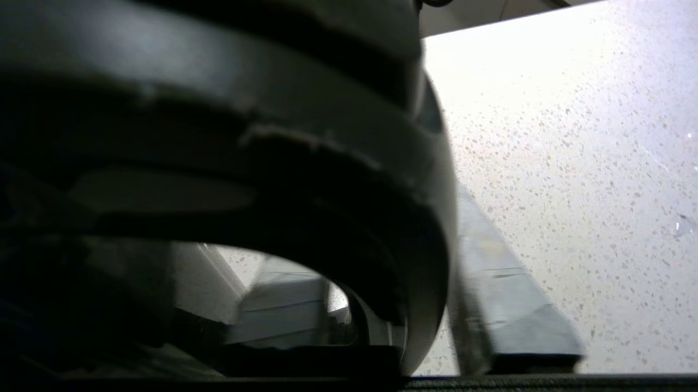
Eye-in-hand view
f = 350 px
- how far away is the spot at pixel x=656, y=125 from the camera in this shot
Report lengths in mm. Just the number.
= 302
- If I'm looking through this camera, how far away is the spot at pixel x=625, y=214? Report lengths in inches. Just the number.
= 9.8
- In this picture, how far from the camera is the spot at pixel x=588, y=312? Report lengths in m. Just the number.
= 0.208
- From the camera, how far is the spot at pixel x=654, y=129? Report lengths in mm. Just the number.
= 299
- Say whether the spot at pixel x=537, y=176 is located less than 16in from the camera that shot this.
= Yes.
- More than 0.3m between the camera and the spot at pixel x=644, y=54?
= Yes.
